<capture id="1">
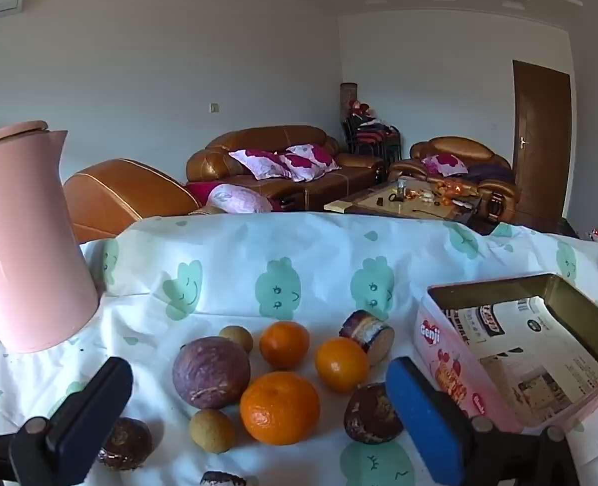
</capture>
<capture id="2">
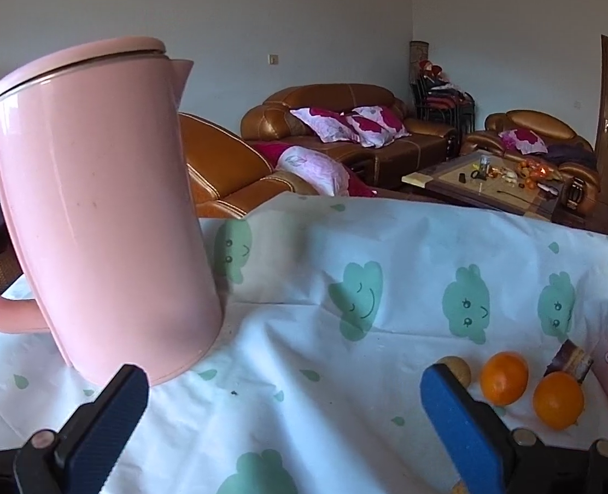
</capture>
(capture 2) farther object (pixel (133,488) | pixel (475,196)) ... pixel (475,196)
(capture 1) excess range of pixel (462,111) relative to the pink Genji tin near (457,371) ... 3.37 meters
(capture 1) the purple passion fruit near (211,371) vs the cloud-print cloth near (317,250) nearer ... the purple passion fruit
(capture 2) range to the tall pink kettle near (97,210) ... 0.16 meters
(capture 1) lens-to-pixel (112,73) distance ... 1.77 meters
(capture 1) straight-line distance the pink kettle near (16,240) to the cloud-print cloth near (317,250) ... 0.29 meters
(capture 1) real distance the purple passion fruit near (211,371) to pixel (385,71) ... 4.82 meters
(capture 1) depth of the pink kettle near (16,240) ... 0.19 meters
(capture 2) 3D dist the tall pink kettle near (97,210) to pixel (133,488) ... 0.15 meters
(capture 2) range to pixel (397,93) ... 3.89 meters
